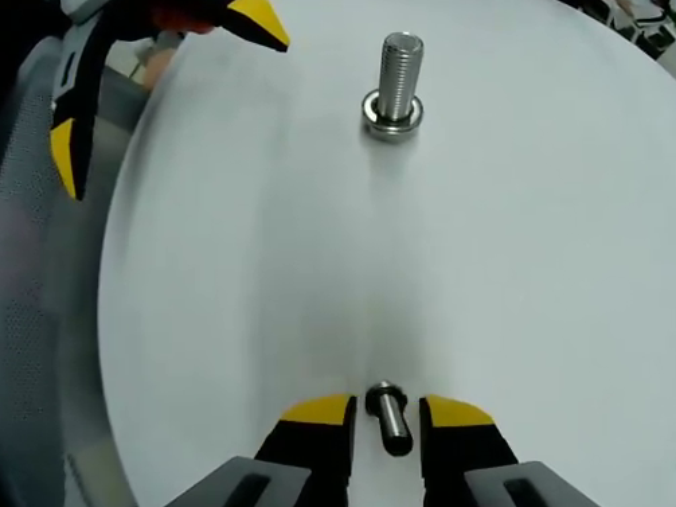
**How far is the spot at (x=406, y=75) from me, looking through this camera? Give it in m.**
about 0.114 meters

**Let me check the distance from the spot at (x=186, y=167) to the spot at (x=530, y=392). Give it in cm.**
about 26.0 centimeters

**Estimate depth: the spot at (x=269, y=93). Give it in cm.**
about 18.1 centimeters

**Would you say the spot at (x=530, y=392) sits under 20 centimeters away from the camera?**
yes

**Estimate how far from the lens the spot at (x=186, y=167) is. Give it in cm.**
about 17.3 centimeters

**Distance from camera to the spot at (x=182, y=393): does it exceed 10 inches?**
no

